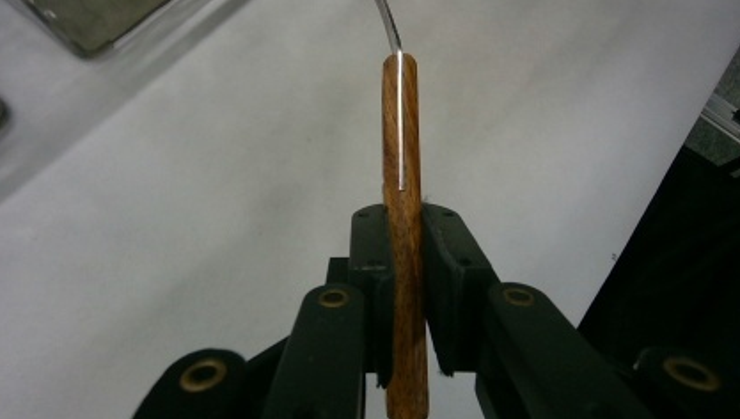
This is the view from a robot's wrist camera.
Is the brown handle seen at column 401, row 174 nearer the camera than the point at column 494, row 47, or is it the reverse?
the brown handle seen at column 401, row 174

Which object lies further away from the lens, the point at column 618, row 240 or the point at column 645, row 240?
the point at column 645, row 240

Say the depth of the point at column 462, row 324. Measure in metres. No need to be exact.
about 0.07 meters

the point at column 524, row 162 further than 0.4 meters from cam
Answer yes or no.
no

Looking at this photo, what's the depth of the point at column 425, row 306, in metres? No need to be exact.
about 0.09 meters

How far off is the point at column 442, row 27 from whoever took this picture, in metres? No need to be exact.
about 0.20 meters

